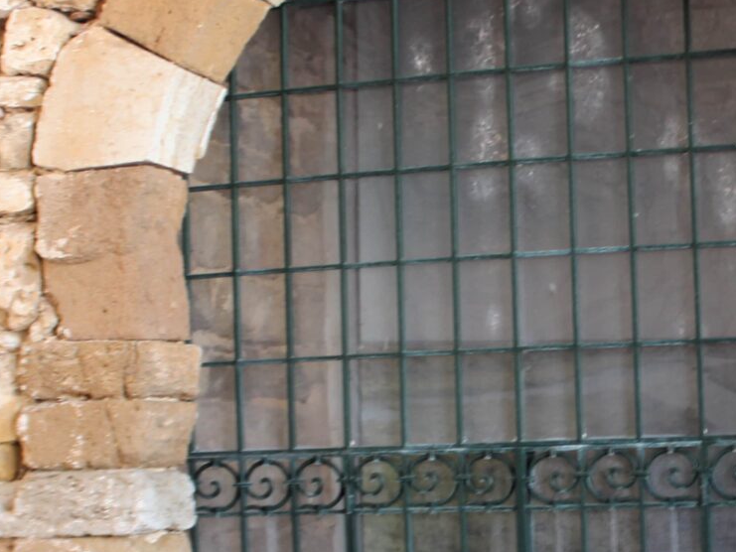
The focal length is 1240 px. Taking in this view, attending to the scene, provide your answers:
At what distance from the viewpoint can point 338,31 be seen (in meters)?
3.96

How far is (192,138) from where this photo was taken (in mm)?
3867

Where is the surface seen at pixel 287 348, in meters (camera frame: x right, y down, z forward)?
(-0.25, 0.23, 3.96)

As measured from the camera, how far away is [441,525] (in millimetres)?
3737

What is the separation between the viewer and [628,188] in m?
3.63

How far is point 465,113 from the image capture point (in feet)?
12.8

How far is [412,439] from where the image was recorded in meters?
3.79

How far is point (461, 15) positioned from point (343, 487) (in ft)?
4.93

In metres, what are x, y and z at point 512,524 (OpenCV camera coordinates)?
(0.43, 0.75, 3.65)

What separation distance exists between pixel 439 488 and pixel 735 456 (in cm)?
90

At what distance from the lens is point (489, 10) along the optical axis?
389 centimetres

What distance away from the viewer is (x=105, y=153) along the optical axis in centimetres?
376

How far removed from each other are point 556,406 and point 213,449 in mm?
1122

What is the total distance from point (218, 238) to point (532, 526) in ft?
4.47

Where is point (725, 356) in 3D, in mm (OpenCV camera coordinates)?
(1032, 230, 3486)

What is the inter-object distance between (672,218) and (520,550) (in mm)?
1080

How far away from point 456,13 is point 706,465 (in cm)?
159

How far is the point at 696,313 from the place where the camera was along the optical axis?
11.5ft
